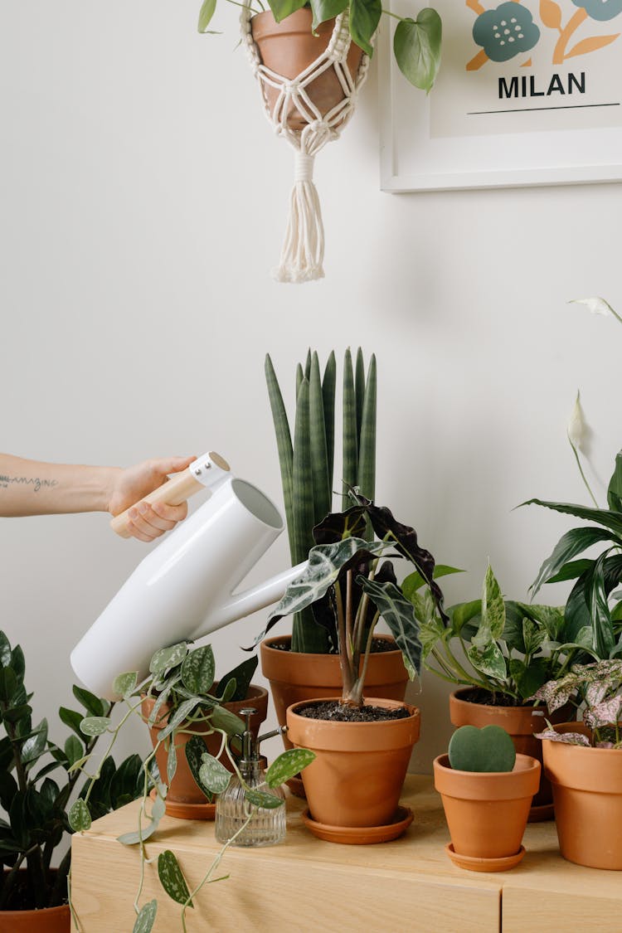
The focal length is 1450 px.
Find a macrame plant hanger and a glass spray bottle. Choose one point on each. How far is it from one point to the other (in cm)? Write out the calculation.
Macrame plant hanger: at (305, 139), depth: about 167.5 cm
Glass spray bottle: at (242, 807), depth: about 142.7 cm
Offset across the image: about 71.7 cm
Depth offset = 167.5 - 142.7 = 24.8 cm
Distance = sqrt(offset across the image^2 + depth offset^2) = sqrt(71.7^2 + 24.8^2) = 75.9 cm
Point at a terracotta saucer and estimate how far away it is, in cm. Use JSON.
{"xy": [361, 831], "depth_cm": 142.6}
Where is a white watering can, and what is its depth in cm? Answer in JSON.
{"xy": [187, 576], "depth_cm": 147.6}
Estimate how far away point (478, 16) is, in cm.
169.3
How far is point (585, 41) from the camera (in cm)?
166.3
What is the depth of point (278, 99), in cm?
164.9
